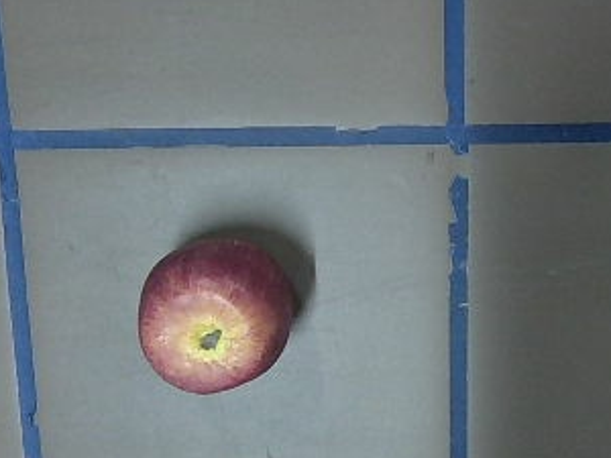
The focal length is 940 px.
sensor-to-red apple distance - 0.449 metres
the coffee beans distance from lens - not visible
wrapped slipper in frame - no
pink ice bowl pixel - not in frame
